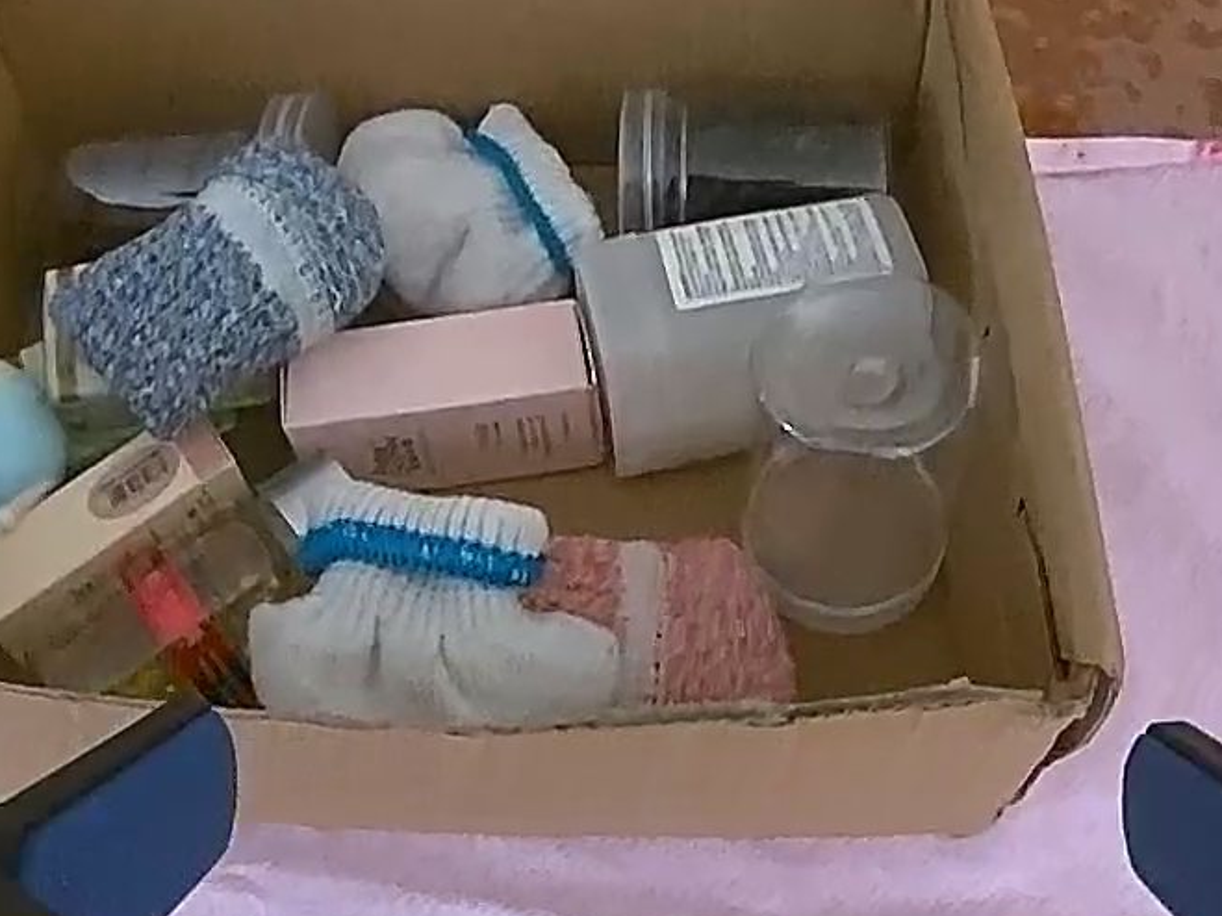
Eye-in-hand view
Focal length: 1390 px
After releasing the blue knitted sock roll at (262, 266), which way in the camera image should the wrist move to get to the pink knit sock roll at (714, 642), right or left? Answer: Right
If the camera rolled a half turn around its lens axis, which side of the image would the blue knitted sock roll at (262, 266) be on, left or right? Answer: Right
